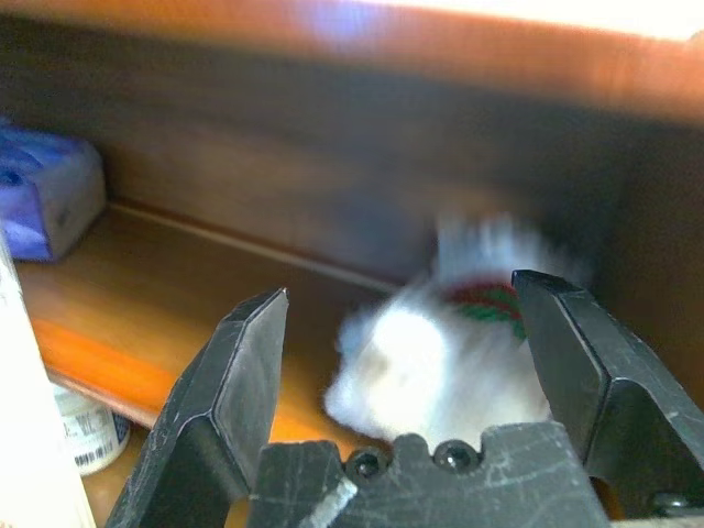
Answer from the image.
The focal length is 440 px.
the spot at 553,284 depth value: 9.6 cm
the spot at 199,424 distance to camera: 6.8 cm
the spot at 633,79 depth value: 8.2 cm
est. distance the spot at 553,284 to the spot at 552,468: 4.8 cm
